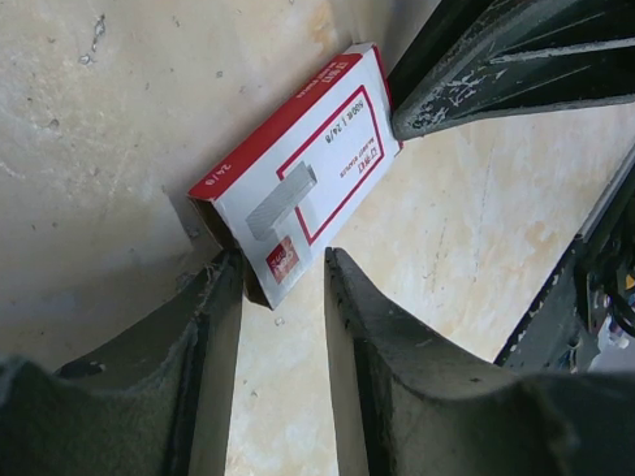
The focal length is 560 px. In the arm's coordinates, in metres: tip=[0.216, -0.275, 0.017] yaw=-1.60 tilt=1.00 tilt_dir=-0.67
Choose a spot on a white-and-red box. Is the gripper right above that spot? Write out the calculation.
White-and-red box: at (279, 195)
Where the gripper would land: (278, 261)
Offset right in the picture: about 0.000 m
Offset up in the picture: about 0.018 m
Picture right, in the arm's axes = (cos(yaw), sin(yaw)) = (cos(-1.60), sin(-1.60)) = (-0.029, -1.000)
Picture up, in the arm's axes = (-sin(yaw), cos(yaw)) = (1.000, -0.029)
Move = offset right * picture right + offset up * picture up = 0.000 * (-0.029, -1.000) + 0.018 * (1.000, -0.029) = (0.018, -0.001) m
New position = tip + move = (0.216, -0.275) + (0.018, -0.001) = (0.234, -0.276) m
Length of the move = sqrt(0.018^2 + (-0.001)^2) = 0.018 m
Lined up (within 0.02 m)? 0.018 < 0.02, so yes
